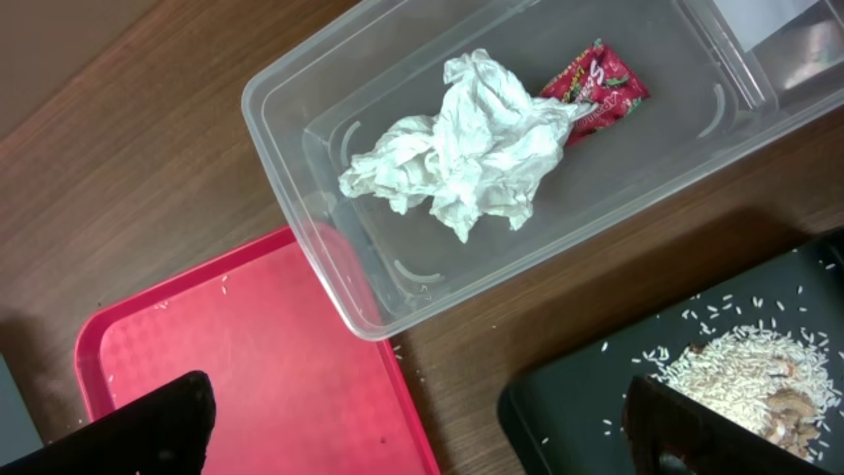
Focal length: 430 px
In the tool frame, the up-or-down offset from the tool line to the red wrapper is 1.8 inches up.
The distance separating the white tissue from the fingertips is 9.1 inches.
Measured against the claw, the red wrapper lies right.
Looking down the gripper's axis, the fingertips are behind the red wrapper by 10.0 inches.
